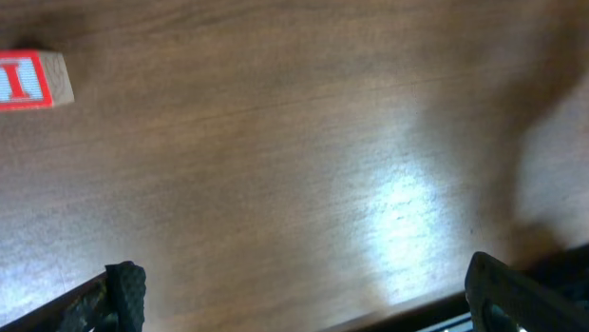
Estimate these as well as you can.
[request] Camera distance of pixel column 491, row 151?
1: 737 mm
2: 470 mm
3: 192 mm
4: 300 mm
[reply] 4: 300 mm
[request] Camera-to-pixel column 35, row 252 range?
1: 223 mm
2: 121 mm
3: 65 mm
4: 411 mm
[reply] 1: 223 mm
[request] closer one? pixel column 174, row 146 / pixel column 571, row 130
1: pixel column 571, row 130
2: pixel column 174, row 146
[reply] 2: pixel column 174, row 146
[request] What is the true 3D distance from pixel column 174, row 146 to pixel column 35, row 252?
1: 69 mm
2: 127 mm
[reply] 2: 127 mm
